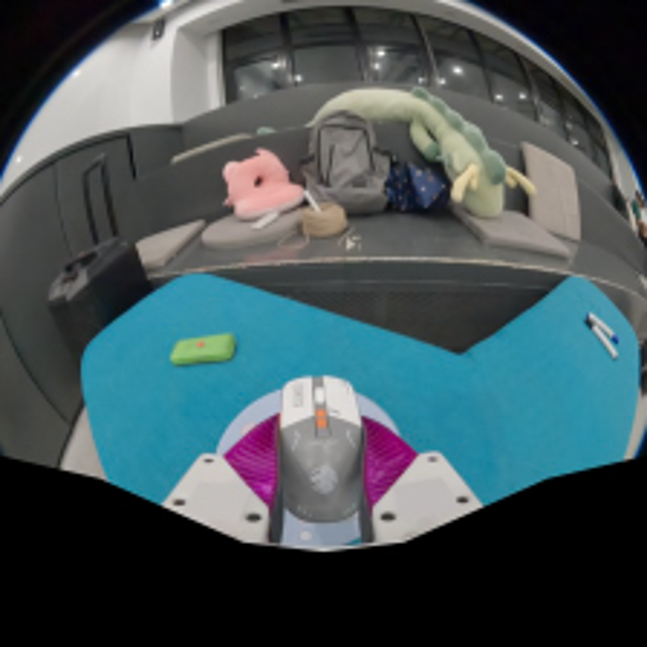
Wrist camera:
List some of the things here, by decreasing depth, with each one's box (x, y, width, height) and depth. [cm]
- pink plush toy: [222, 150, 81, 70], 96.5 cm
- dark blue bag: [384, 162, 67, 49], 83.1 cm
- gray cushion: [136, 220, 69, 49], 83.0 cm
- gray cushion: [202, 211, 98, 37], 82.6 cm
- gray backpack: [300, 110, 90, 104], 80.8 cm
- gray cushion: [453, 205, 119, 52], 68.1 cm
- green dragon plush toy: [309, 87, 228, 130], 61.2 cm
- green rectangular case: [170, 335, 64, 32], 36.0 cm

